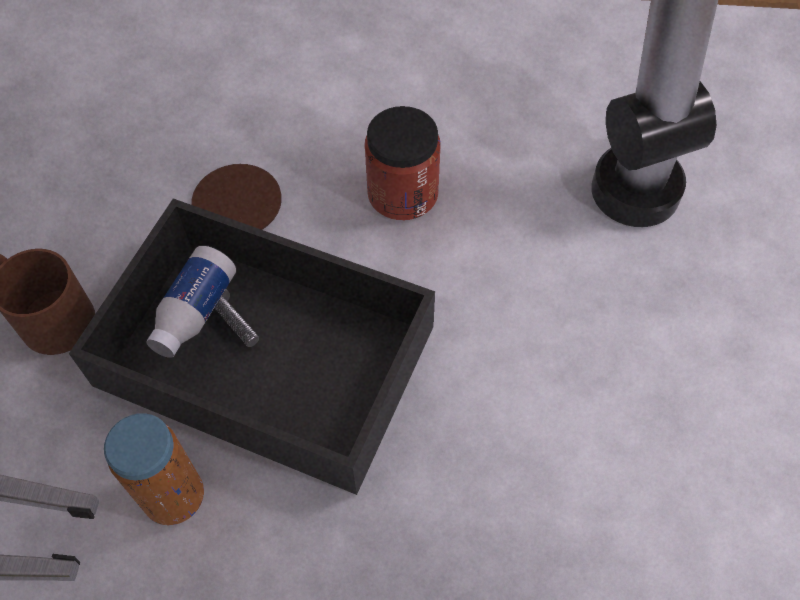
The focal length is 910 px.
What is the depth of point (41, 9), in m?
1.222
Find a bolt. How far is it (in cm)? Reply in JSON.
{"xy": [235, 320], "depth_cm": 95.3}
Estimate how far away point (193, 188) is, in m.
1.071
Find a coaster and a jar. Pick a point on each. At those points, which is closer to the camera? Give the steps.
Coaster: at (240, 194), depth ≈ 106.1 cm
Jar: at (154, 468), depth ≈ 75.4 cm
Depths: 75.4 < 106.1
Closer to the camera: jar
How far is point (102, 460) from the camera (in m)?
0.904
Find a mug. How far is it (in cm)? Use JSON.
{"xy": [38, 290], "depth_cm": 98.4}
